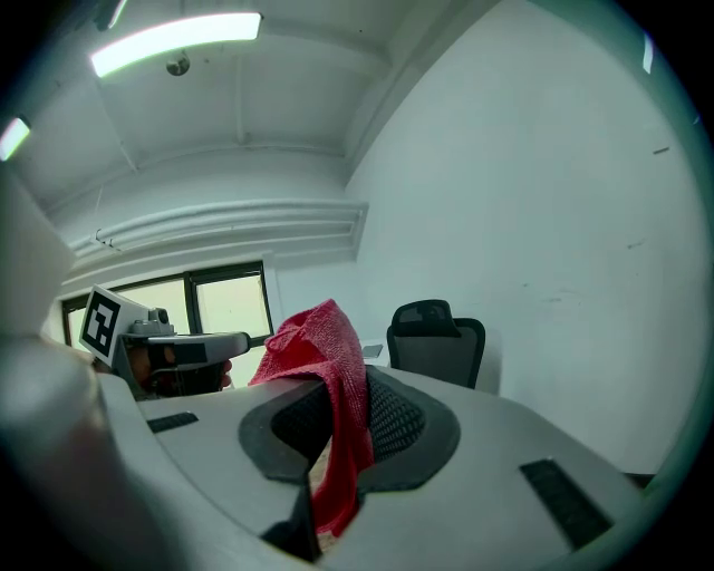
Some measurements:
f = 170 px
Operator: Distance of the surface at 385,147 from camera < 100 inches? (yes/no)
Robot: yes
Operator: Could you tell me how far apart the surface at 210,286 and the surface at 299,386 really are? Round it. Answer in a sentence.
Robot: That's roughly 84 inches.
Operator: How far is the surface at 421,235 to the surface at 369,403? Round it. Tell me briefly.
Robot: Roughly 46 inches in a straight line.
